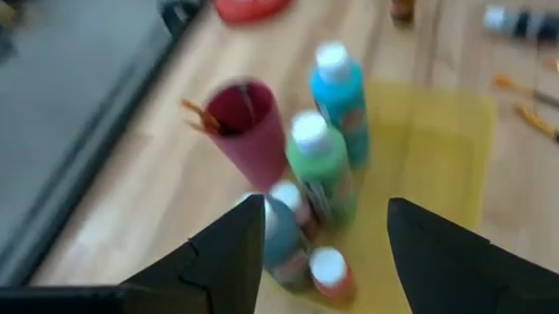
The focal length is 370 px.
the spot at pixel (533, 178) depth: 378 mm
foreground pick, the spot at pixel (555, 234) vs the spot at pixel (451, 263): The spot at pixel (451, 263)
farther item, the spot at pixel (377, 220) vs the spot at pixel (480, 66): The spot at pixel (480, 66)
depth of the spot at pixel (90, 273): 450 mm
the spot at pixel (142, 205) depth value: 483 mm
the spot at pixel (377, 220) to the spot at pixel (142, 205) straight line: 296 mm
